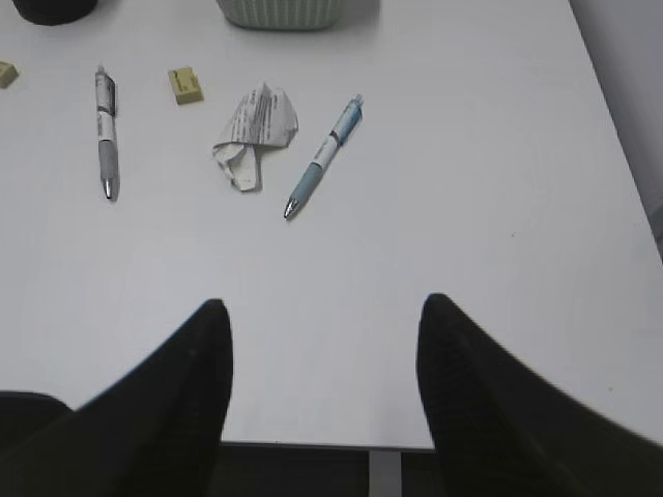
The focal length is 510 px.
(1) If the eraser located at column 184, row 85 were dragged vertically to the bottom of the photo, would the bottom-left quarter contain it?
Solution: yes
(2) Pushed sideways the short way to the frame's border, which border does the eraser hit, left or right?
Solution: left
